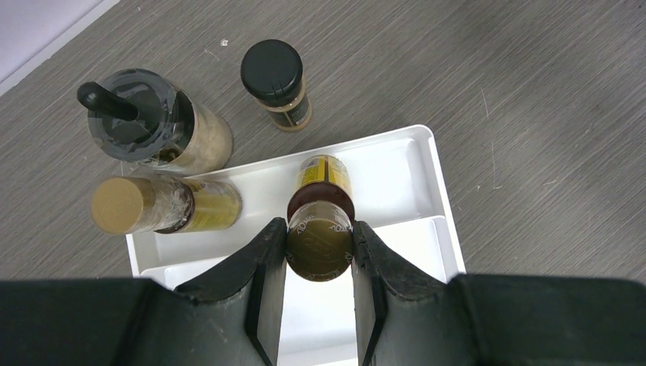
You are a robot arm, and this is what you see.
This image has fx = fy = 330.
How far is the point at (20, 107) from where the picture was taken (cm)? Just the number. 33.0
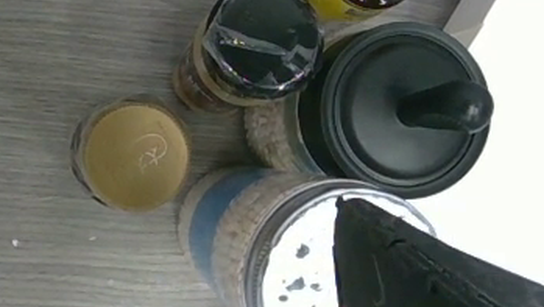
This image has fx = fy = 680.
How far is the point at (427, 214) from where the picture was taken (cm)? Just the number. 35.9
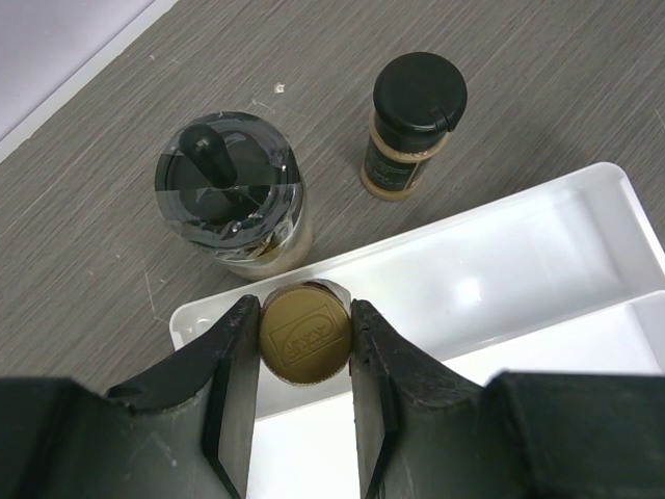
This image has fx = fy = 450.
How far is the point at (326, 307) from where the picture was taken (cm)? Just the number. 13.1
